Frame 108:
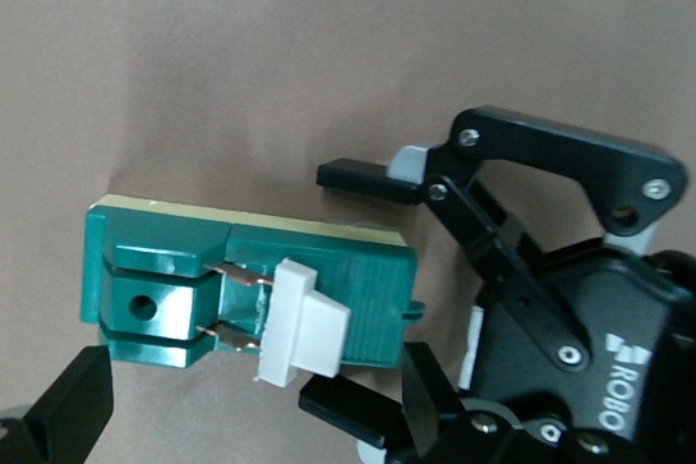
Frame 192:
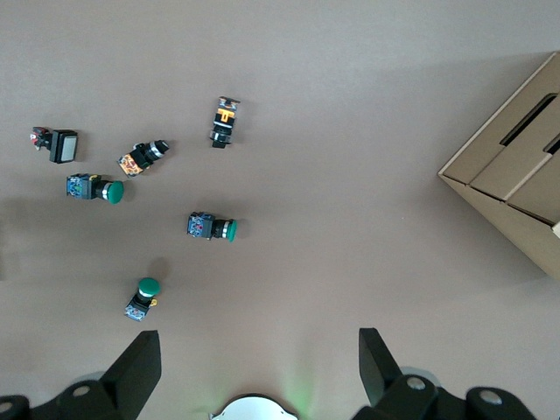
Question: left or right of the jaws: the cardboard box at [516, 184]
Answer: right

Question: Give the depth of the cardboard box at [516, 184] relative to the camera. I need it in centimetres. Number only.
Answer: 40.2

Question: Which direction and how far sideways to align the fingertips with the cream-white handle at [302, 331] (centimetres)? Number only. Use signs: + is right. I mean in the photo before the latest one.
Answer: 1.4

